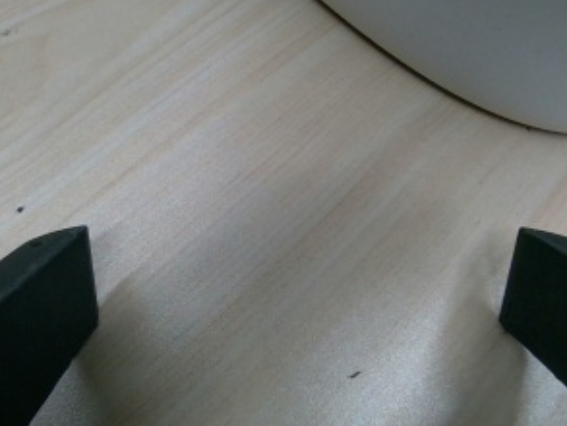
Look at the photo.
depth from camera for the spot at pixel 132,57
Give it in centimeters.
13.3 cm
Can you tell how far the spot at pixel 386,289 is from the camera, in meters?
0.102 m
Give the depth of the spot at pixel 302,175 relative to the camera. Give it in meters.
0.116 m
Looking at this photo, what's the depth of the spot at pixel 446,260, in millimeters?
106 mm
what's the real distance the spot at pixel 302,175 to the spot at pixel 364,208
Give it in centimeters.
1.9 cm
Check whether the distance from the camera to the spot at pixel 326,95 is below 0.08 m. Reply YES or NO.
NO
